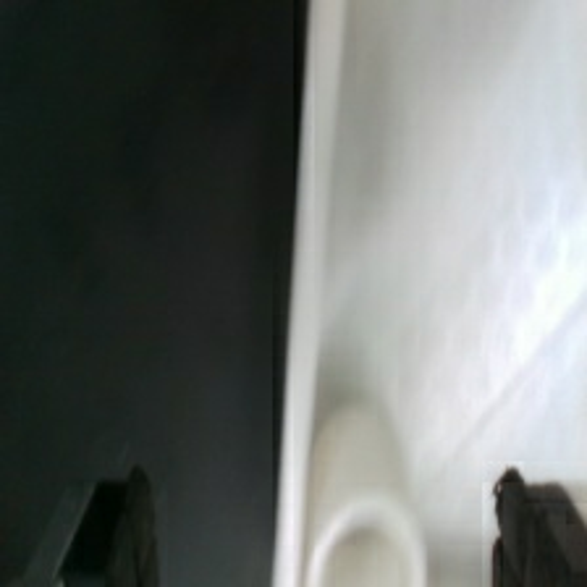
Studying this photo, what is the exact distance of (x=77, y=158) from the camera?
0.128m

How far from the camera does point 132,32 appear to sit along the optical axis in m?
0.121

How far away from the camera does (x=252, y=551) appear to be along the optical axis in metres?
0.157

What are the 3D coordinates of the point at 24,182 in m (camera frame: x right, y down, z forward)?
(-0.085, -0.019, 0.129)

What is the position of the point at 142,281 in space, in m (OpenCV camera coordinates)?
(-0.050, -0.001, 0.135)

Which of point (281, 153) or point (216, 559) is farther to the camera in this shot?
point (216, 559)

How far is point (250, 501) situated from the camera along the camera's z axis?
0.497 feet

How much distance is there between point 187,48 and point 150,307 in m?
0.048

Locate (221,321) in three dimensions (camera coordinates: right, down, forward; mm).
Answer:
(-26, 6, 138)

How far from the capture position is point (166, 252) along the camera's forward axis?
5.27 inches

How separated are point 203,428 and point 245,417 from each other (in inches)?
0.59

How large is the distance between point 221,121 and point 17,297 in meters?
0.075

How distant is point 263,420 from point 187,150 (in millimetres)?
57

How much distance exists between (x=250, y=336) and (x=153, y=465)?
0.145 feet

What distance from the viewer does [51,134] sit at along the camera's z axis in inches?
4.98

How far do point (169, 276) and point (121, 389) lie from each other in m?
0.029

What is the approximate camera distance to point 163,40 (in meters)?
0.122

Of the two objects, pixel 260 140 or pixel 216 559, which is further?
pixel 216 559

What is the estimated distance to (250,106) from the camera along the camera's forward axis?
126mm

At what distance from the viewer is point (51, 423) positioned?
0.143 metres
